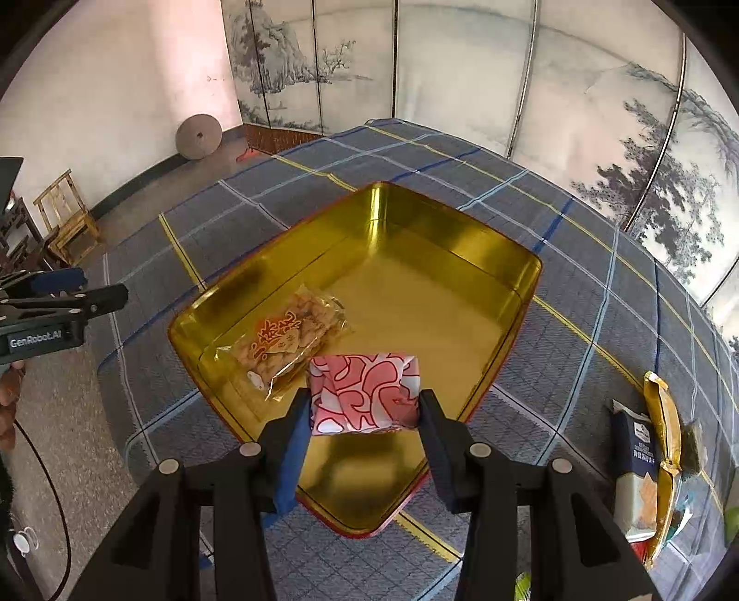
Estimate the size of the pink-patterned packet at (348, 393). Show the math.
Physical span ~ 4.3 cm
Opposite edges: (311, 395), (418, 391)
Span in the image = sqrt((418 - 311)**2 + (395 - 391)**2) = 107 px
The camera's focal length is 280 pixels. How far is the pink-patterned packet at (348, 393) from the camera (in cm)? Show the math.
Depth = focal length * physical span / span in the image = 280 * 4.3 / 107 = 11.3 cm
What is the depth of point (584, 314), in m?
0.225
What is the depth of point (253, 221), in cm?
29.9
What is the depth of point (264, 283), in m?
0.216
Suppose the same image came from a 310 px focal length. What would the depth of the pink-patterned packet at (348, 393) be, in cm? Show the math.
Depth = focal length * physical span / span in the image = 310 * 4.3 / 107 = 12.5 cm
